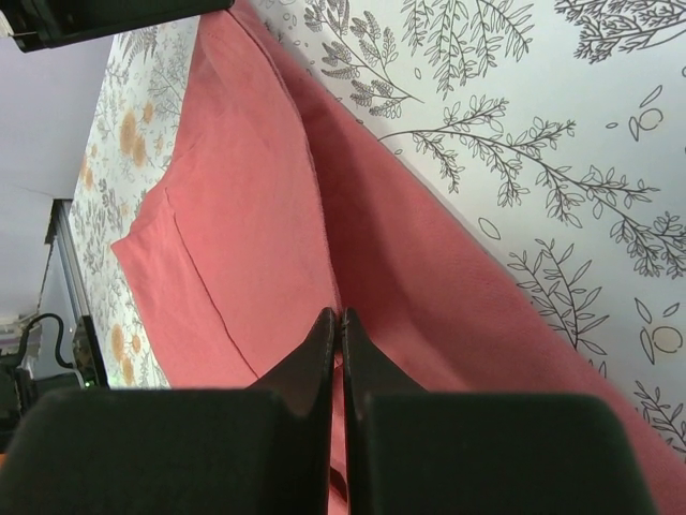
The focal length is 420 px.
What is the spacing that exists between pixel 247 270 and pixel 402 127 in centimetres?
12.3

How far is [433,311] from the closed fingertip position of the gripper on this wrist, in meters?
0.037

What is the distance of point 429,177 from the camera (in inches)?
6.92

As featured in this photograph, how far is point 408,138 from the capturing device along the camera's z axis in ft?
0.602

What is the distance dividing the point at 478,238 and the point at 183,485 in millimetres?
147

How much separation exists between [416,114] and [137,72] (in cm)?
35.2

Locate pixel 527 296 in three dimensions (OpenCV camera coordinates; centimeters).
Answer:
(6.5, 1.2, 14.7)

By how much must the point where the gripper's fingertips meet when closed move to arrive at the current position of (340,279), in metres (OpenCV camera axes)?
(0.000, -0.011, 0.043)

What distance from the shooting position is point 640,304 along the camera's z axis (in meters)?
0.124

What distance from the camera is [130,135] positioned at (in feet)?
1.396

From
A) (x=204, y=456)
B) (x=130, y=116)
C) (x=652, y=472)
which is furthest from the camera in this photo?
(x=130, y=116)

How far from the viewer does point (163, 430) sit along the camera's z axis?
0.105ft

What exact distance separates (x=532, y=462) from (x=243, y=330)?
0.231 meters

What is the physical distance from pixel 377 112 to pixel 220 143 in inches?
4.88

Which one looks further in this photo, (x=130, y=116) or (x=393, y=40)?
(x=130, y=116)

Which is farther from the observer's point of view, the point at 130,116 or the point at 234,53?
the point at 130,116

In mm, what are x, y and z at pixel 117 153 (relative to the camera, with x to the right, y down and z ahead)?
(-244, -117, 452)

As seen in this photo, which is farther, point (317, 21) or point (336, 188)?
point (317, 21)

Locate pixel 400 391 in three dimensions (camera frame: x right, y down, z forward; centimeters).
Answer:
(1.1, 2.4, 7.8)

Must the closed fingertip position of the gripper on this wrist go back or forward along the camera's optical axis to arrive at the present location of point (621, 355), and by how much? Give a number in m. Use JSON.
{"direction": "back", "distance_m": 0.022}

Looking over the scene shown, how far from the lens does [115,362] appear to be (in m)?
0.455

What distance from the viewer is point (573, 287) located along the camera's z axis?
0.137 meters

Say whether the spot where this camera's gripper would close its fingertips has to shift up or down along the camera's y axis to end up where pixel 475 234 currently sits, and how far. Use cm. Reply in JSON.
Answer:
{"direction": "up", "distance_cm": 3.0}

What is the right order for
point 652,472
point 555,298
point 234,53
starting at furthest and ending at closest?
point 234,53 > point 555,298 > point 652,472

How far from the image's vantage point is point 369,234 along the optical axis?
0.185 meters

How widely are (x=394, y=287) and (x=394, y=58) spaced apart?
10.3 cm

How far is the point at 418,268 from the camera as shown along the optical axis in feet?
0.544
